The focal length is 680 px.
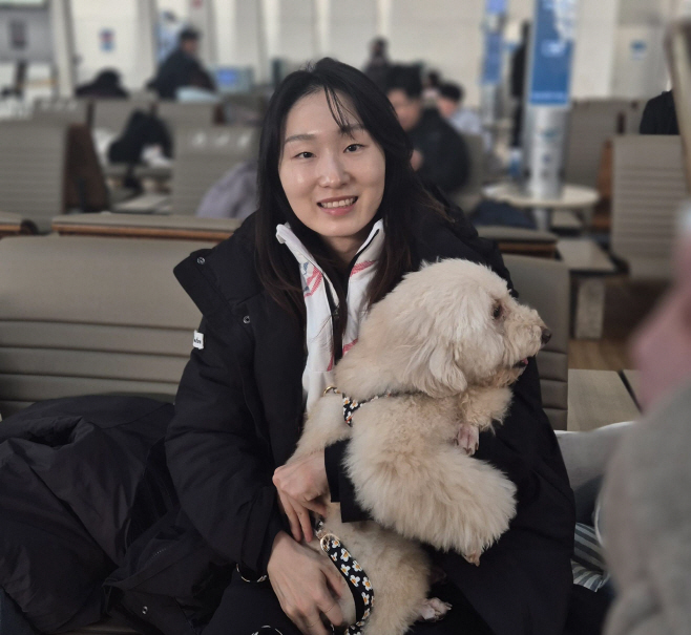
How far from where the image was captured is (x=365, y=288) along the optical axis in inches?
61.6

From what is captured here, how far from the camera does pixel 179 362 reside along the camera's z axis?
208cm

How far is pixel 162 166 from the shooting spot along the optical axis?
679cm

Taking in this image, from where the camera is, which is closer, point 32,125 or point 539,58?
point 32,125

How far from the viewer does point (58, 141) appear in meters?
4.34

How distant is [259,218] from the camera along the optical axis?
65.1 inches

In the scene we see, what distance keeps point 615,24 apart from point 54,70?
11328mm

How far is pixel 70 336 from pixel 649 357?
1.96 m

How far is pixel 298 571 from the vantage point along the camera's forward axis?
1.38 m

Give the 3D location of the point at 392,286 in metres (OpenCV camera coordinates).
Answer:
(0.11, -0.07, 1.56)

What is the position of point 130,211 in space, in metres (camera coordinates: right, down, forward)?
(-1.06, -0.53, 3.39)

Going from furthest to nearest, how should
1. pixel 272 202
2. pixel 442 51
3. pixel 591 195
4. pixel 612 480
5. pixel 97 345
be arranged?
pixel 442 51 → pixel 591 195 → pixel 97 345 → pixel 272 202 → pixel 612 480

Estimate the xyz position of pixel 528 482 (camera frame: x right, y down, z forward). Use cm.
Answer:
(37, 33, 139)

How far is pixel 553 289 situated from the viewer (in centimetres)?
183

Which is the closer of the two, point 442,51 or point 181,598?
point 181,598

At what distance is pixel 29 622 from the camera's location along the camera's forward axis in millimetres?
1551

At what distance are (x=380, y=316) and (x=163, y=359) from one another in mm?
921

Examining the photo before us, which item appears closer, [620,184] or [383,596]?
[383,596]

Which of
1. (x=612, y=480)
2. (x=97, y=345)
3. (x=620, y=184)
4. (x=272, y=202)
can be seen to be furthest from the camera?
(x=620, y=184)

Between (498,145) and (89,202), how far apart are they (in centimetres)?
1005

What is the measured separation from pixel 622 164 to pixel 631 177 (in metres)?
0.10

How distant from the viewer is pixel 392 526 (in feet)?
4.32

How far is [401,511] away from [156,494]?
756 mm
